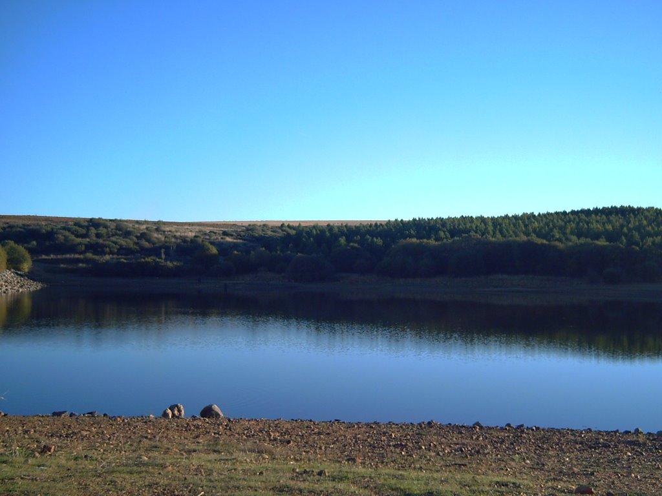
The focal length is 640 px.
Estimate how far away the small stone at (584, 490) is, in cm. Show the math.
Opposite edges: (575, 489), (594, 492)
Actual size ≈ 19.2 cm
Size in pixels = √((594 − 575)² + (492 − 489)²) = 19 px
Depth = focal length × actual size / size in pixels = 640 × 19.2 / 19 = 646.7 cm
